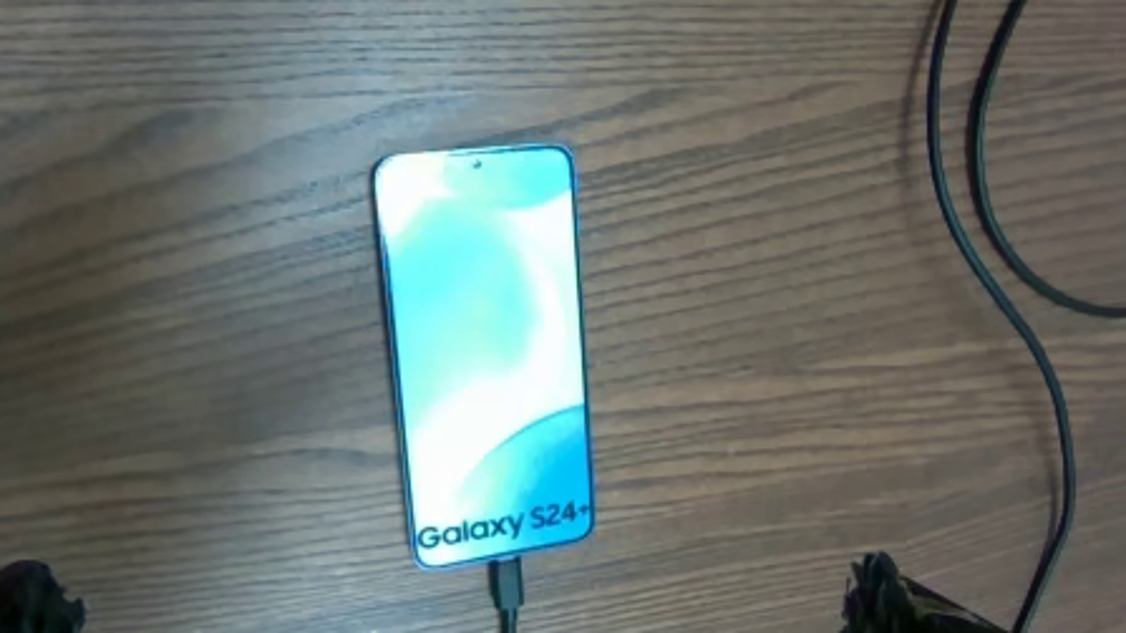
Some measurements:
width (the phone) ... 7.4 cm
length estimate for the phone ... 15.8 cm
